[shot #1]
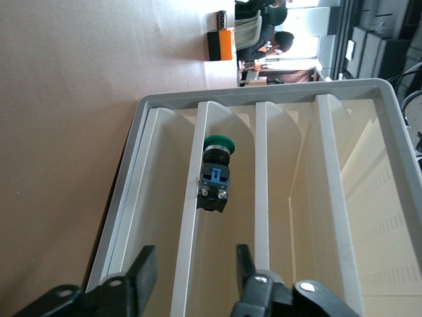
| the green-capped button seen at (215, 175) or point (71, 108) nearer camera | Point (71, 108). |
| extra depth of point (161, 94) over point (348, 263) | 0.120 metres. |
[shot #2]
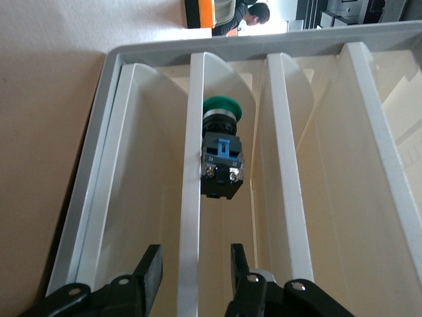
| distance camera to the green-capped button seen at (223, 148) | 0.177 metres. |
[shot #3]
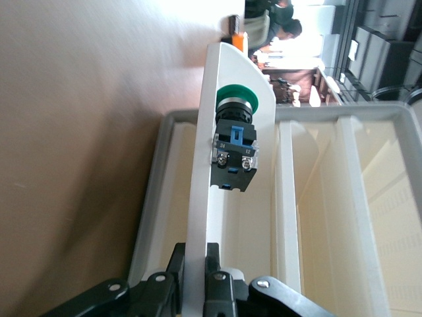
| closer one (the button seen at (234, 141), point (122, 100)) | The button seen at (234, 141). |
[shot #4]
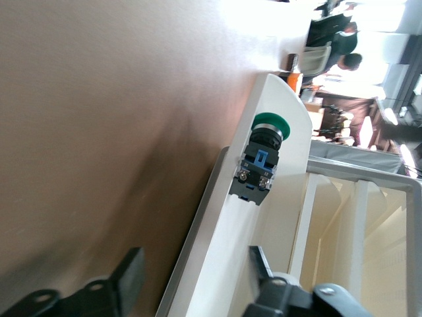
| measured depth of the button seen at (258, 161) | 0.259 metres. |
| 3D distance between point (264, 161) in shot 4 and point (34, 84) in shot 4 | 0.198 metres. |
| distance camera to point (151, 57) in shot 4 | 0.209 metres. |
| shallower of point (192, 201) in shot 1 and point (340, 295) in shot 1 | Point (340, 295) in shot 1. |
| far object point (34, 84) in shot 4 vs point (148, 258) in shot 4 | Point (148, 258) in shot 4. |
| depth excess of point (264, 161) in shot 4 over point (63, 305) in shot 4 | 0.155 metres. |
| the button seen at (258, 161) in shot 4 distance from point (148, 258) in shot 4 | 0.157 metres. |
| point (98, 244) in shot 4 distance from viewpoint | 0.198 metres. |
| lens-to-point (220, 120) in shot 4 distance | 0.400 metres. |
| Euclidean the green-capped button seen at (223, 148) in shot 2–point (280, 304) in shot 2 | 0.101 metres. |
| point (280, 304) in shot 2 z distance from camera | 0.105 metres. |
